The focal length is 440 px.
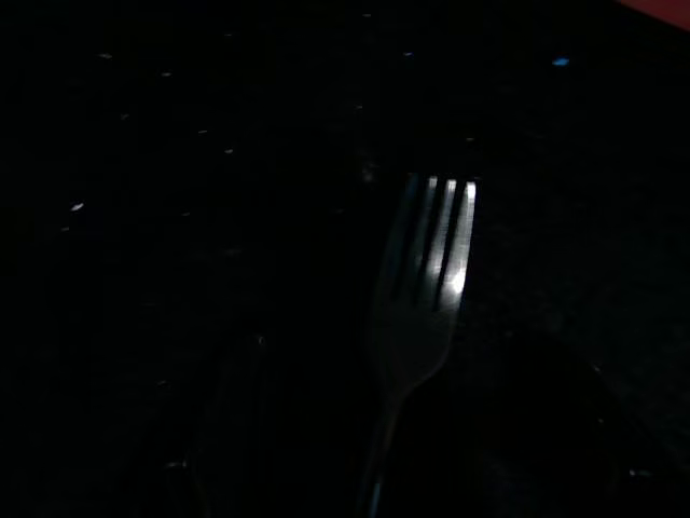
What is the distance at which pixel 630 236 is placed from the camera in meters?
0.118

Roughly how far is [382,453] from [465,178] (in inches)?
2.95

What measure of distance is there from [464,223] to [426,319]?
0.090ft

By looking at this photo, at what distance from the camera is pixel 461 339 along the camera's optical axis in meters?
0.116

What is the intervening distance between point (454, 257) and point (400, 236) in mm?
15

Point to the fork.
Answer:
[431, 271]

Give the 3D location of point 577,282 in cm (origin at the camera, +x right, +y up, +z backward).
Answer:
(6.0, -0.6, -11.5)

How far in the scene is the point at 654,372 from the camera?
0.344 ft

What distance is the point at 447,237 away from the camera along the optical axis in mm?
114

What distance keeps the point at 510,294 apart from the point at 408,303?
0.093 feet

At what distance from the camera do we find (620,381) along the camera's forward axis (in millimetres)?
105

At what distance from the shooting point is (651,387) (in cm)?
10.4

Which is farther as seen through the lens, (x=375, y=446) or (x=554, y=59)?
(x=554, y=59)

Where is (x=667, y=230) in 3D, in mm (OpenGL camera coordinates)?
(87, 8, -118)

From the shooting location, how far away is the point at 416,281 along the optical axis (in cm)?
11.2

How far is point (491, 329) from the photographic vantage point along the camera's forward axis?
0.375ft

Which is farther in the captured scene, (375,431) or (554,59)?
(554,59)
